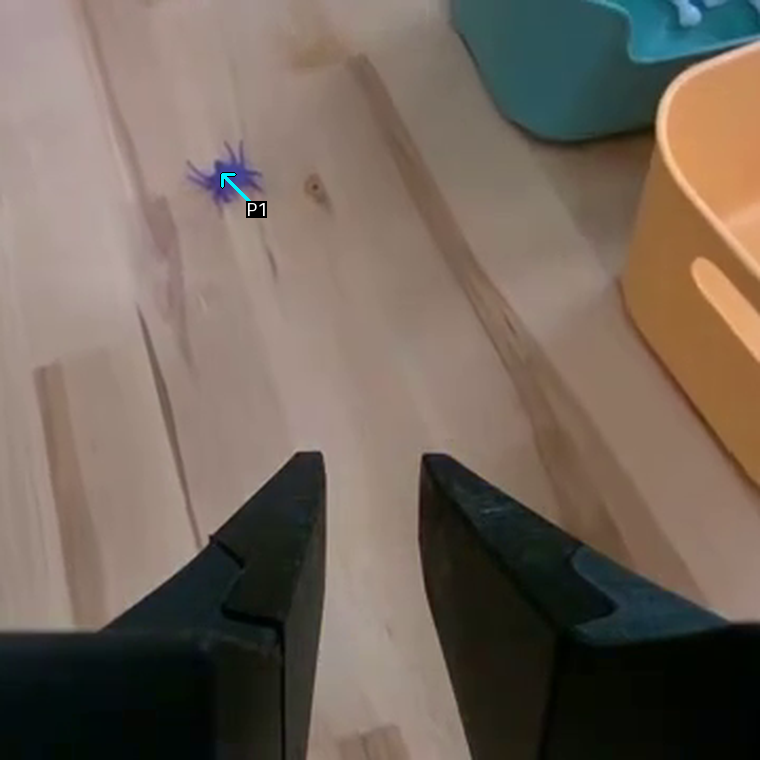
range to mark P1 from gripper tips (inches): 8.7
